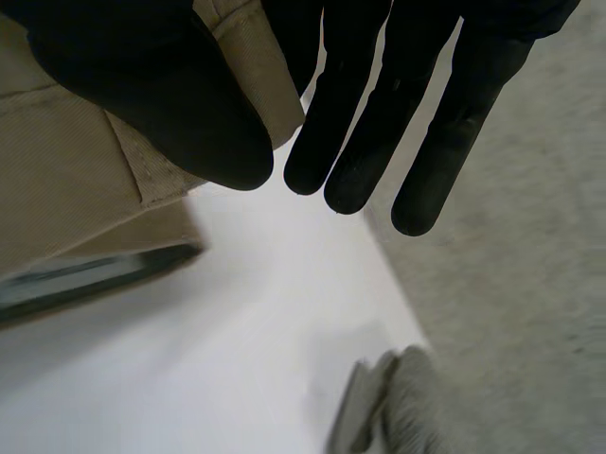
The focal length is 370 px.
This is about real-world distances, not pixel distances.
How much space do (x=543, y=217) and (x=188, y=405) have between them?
22.26 inches

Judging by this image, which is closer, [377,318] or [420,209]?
[420,209]

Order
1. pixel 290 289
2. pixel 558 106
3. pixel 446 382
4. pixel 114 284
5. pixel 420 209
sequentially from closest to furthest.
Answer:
1. pixel 420 209
2. pixel 114 284
3. pixel 290 289
4. pixel 558 106
5. pixel 446 382

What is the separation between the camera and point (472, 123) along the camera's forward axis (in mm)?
117

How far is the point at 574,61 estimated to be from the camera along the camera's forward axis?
0.51 meters

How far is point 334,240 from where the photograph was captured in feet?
1.56

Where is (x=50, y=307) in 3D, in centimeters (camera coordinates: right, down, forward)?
(-10.9, 3.7, 16.2)

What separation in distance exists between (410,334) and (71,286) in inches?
20.43

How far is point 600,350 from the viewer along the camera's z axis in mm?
555

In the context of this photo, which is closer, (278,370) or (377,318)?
(278,370)

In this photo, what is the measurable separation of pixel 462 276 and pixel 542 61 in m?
0.34

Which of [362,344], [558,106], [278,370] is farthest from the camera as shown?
[558,106]

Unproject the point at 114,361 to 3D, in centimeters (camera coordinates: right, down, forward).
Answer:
(-8.8, 6.5, 17.5)

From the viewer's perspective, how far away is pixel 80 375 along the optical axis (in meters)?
0.16

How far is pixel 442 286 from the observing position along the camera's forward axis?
629 mm

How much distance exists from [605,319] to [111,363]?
661mm

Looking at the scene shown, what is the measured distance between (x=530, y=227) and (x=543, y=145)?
0.12 metres

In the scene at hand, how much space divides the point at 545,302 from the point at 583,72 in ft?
1.10

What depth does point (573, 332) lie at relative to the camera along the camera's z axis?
56.5 cm

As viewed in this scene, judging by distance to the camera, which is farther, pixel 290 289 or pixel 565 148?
pixel 565 148

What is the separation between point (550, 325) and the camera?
0.58 meters

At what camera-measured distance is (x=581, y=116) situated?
517mm

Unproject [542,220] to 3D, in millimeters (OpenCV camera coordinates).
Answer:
(365, -5, 557)
